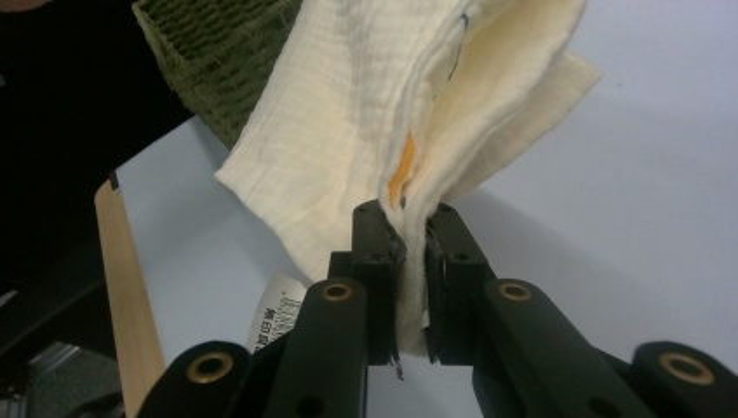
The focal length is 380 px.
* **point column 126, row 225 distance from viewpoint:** 15.5 inches
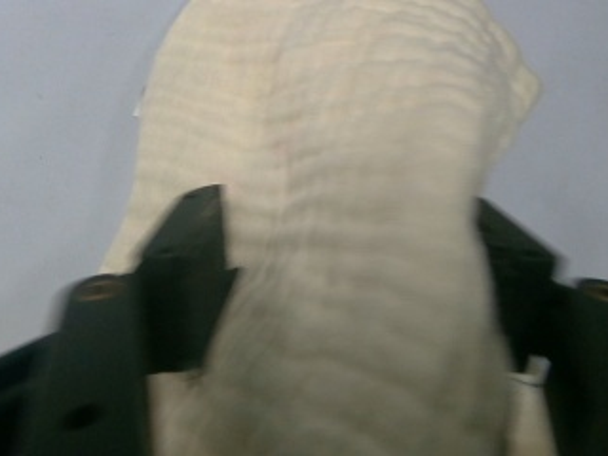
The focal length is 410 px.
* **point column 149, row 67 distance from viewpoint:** 6.0 inches
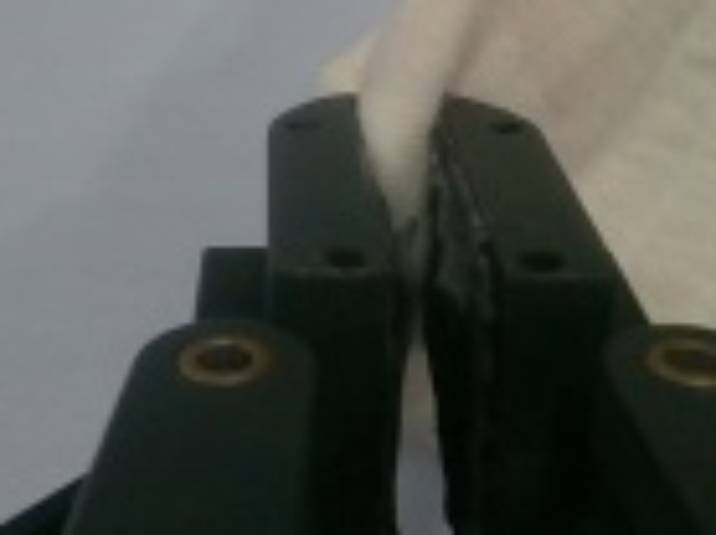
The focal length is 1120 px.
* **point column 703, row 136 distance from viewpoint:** 4.9 inches
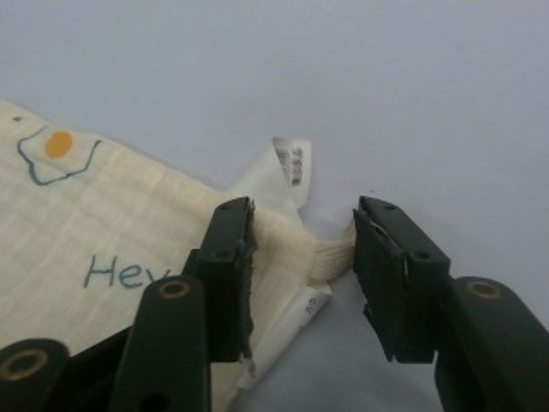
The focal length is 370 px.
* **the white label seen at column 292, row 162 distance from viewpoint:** 5.1 inches
